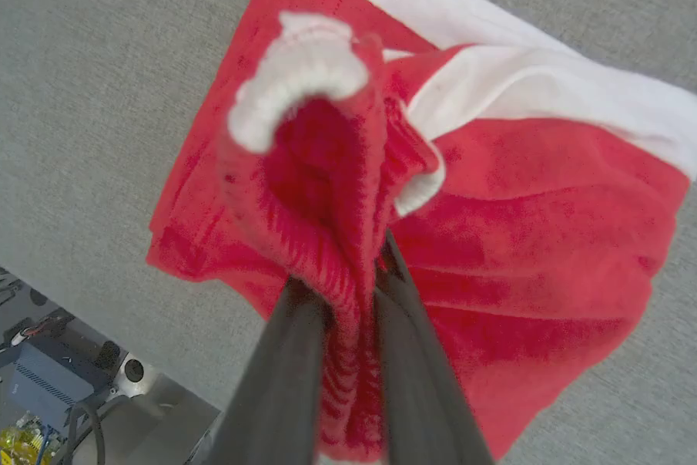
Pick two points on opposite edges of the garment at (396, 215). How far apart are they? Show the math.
Real size ~ 18.7 cm
Edges: (198, 113), (627, 334)
Size in the image = sqrt((627 - 198)**2 + (334 - 113)**2) = 483 px
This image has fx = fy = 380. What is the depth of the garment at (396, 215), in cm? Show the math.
Depth = focal length * real size / size in the image = 380 * 18.7 / 483 = 14.7 cm
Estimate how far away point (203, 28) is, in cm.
16.0
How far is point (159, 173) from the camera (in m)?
0.173
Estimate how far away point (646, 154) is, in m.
0.132
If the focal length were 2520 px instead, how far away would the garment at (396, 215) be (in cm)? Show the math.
Depth = focal length * real size / size in the image = 2520 * 18.7 / 483 = 97.6 cm
